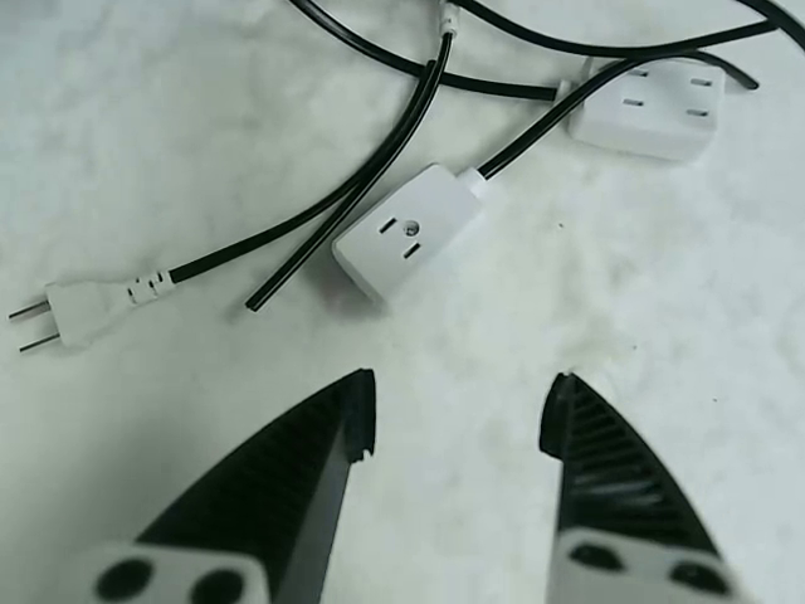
the wider socket block aperture needed = 1.7 inches
the loose plug distance from viewpoint = 7.6 inches
est. distance the wider socket block seen at (654, 106) to the loose plug seen at (82, 313) = 8.2 inches
